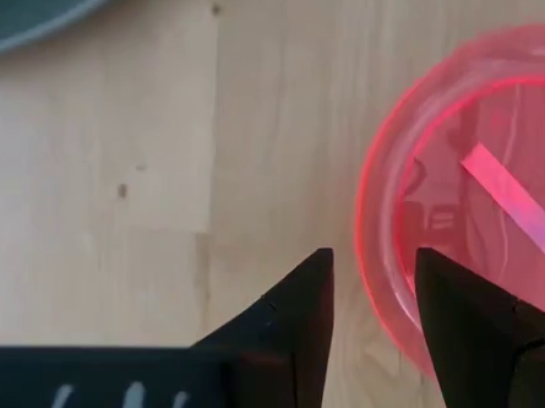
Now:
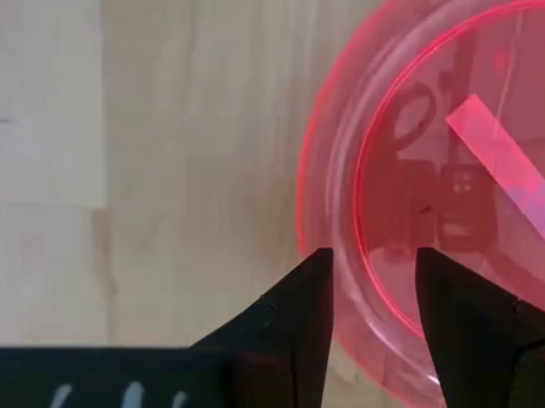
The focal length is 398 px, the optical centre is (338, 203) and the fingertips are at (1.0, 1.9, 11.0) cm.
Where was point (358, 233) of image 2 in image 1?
[398, 247]
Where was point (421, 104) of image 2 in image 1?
[440, 153]
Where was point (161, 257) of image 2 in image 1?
[246, 271]
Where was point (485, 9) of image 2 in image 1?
[492, 82]
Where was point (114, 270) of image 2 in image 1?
[211, 281]
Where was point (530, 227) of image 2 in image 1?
[531, 242]
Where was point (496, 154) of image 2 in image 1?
[500, 187]
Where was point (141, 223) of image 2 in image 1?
[232, 244]
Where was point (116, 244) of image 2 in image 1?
[214, 261]
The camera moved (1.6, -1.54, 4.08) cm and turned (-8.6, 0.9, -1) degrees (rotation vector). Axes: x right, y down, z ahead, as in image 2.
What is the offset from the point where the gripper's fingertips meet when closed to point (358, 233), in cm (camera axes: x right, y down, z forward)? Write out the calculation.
In image 1: (398, 247)
Lens distortion: small
Corrected for the turn = (398, 247) rotated by (8.6, -0.9, 1) degrees = (391, 188)
Shift in y = 188 - 233 = -45 px
Pixels from centre = 188 - 203 = -15 px
Depth = (focal length * move down - pixels from centre * move ahead) / shift = (398 * (-1.54) - (-15) * 4.08) / (-45) = (-612.92 - (-61.2)) / (-45) = -551.72 / (-45) = 12.3 cm
Right of the camera = (x - centre x) * depth / focal length = (358 - 338) * 12.3 / 398 = 0.6 cm
Down from the camera = (y - centre y) * depth / focal length = (233 - 203) * 12.3 / 398 = 0.9 cm
Offset = (right, down, depth) - fingertips = (0.6, 0.9, 12.3) - (1.0, 1.9, 11.0) = (-0.4, -1.0, 1.3) cm
If I closed now, would that point be between the fingertips? no
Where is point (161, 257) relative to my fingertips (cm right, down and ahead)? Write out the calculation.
In image 1: (246, 271)
Lens distortion: small
Corrected for the turn = (246, 271) rotated by (8.6, -0.9, 1) degrees = (240, 209)
Shift in x = 240 - 161 = 79 px
Pixels from centre = 240 - 338 = -98 px
Depth = (focal length * move right - pixels from centre * move ahead) / shift = (398 * 1.6 - (-98) * 4.08) / 79 = (636.8 - (-399.84)) / 79 = 1036.64 / 79 = 13.1 cm
Right of the camera = (x - centre x) * depth / focal length = (161 - 338) * 13.1 / 398 = -5.8 cm
Down from the camera = (y - centre y) * depth / focal length = (257 - 203) * 13.1 / 398 = 1.8 cm
Offset = (right, down, depth) - fingertips = (-5.8, 1.8, 13.1) - (1.0, 1.9, 11.0) = (-6.8, -0.1, 2.1) cm
If I closed now, would that point be between the fingertips? no
